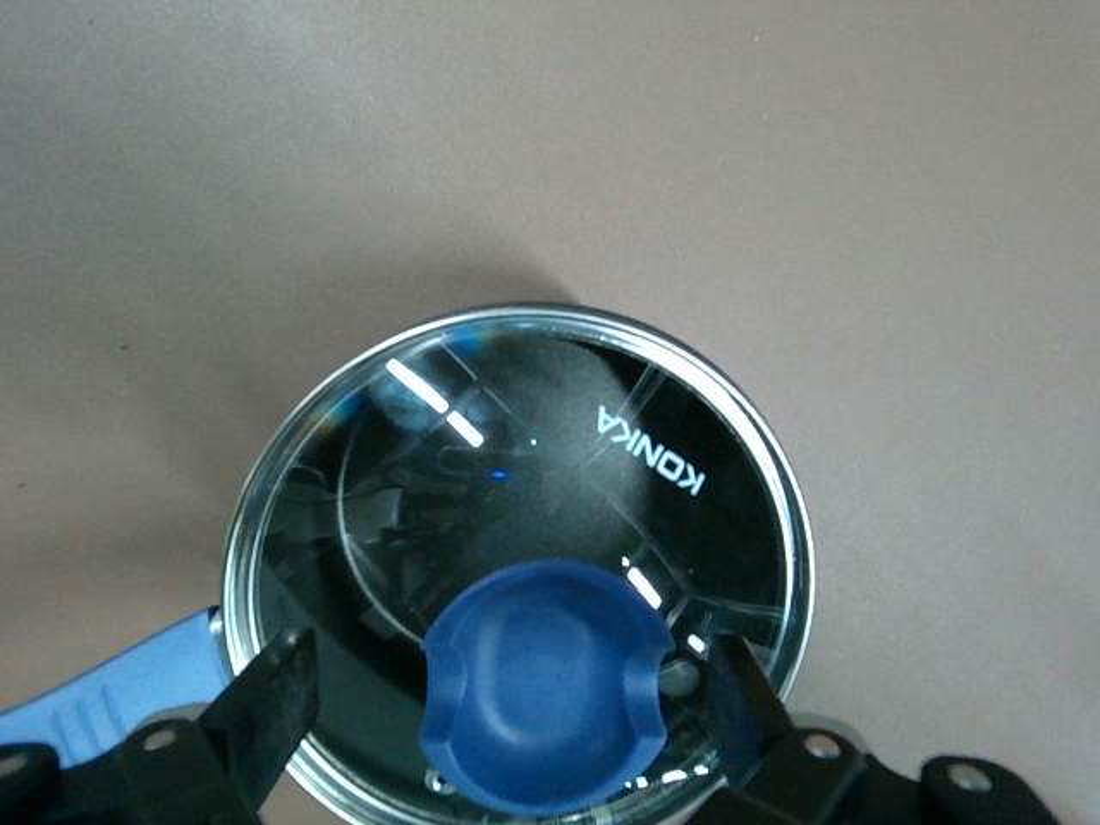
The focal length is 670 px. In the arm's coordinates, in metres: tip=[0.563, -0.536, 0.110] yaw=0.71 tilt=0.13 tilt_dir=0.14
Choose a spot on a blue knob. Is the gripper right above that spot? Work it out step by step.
Blue knob: at (547, 690)
Spot straight below the gripper: (513, 671)
Offset right in the picture ≈ 0.007 m
Offset up in the picture ≈ 0.002 m
Picture right, in the arm's axes = (cos(yaw), sin(yaw)) = (cos(0.71), sin(0.71)) = (0.758, 0.652)
Picture up, in the arm's axes = (-sin(yaw), cos(yaw)) = (-0.652, 0.758)
Move = offset right × picture right + offset up × picture up = 0.007 × (0.758, 0.652) + 0.002 × (-0.652, 0.758) = (0.004, 0.006) m
Goal = tip + move = (0.563, -0.536) + (0.004, 0.006) = (0.567, -0.530) m
Distance to move = √(0.004² + 0.006²) = 0.007 m
Lined up (within 0.02 m)? 0.007 < 0.02, so yes
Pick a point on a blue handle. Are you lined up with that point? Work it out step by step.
Blue handle: at (102, 708)
Spot straight below the gripper: (513, 671)
Offset right in the picture ≈ -0.116 m
Offset up in the picture ≈ -0.020 m
Picture right, in the arm's axes = (cos(yaw), sin(yaw)) = (cos(0.71), sin(0.71)) = (0.758, 0.652)
Picture up, in the arm's axes = (-sin(yaw), cos(yaw)) = (-0.652, 0.758)
Move = offset right × picture right + offset up × picture up = -0.116 × (0.758, 0.652) + (-0.020) × (-0.652, 0.758) = (-0.075, -0.091) m
Goal = tip + move = (0.563, -0.536) + (-0.075, -0.091) = (0.488, -0.627) m
Distance to move = √((-0.075)² + (-0.091)²) = 0.118 m
Lined up (within 0.02 m)? 0.118 ≥ 0.02, so no
